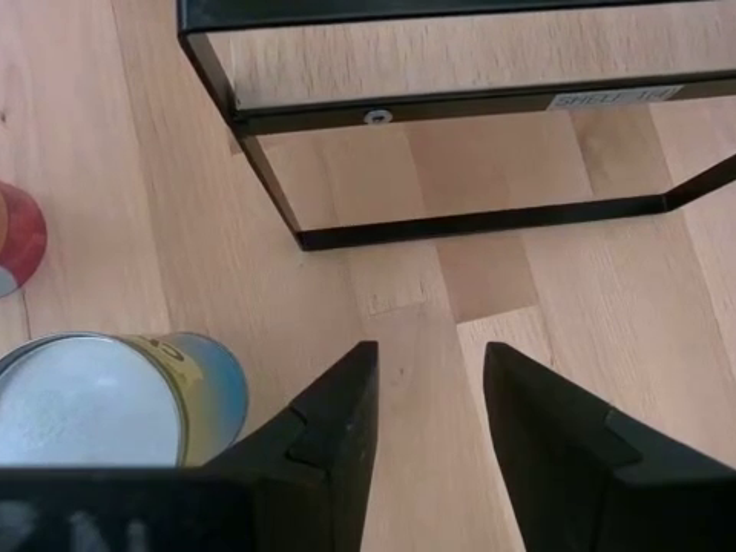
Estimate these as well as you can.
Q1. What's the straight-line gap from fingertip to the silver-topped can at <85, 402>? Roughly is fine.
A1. 11 cm

